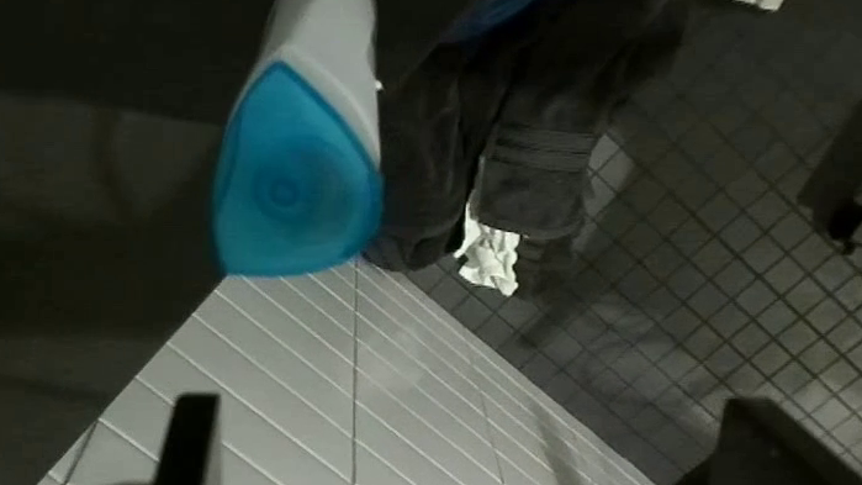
Planning a pinch grasp on the blue cap seen at (297,183): how wide is it?
about 3.7 cm

Range to the blue cap seen at (297,183)?
about 20.2 cm

